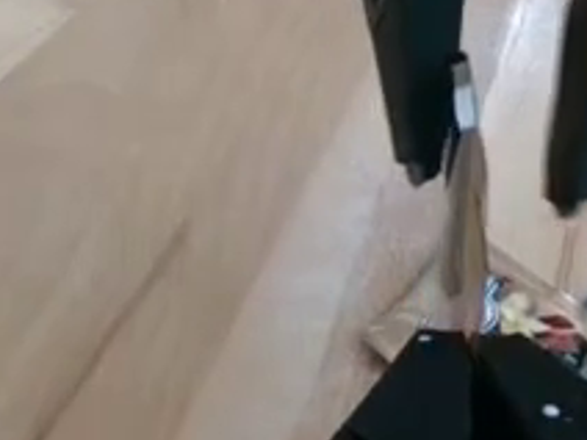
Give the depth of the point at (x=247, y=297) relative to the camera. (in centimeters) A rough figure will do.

The point at (x=247, y=297) sits about 25 centimeters away.

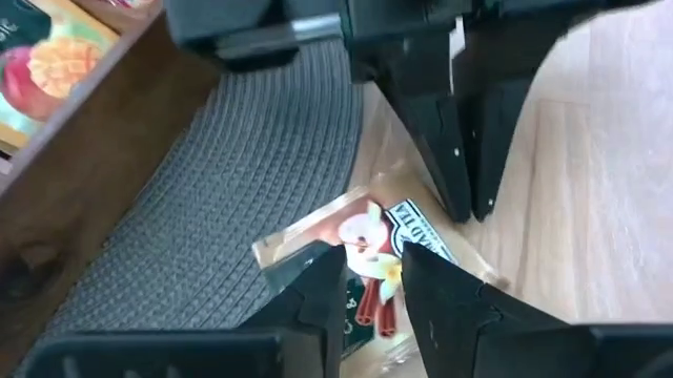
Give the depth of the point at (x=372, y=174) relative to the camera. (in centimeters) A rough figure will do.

The point at (x=372, y=174) sits about 15 centimeters away.

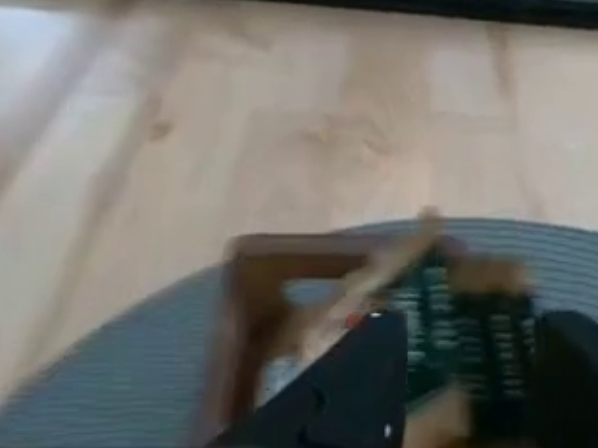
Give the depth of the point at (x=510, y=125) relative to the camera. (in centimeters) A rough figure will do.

The point at (x=510, y=125) sits about 32 centimeters away.

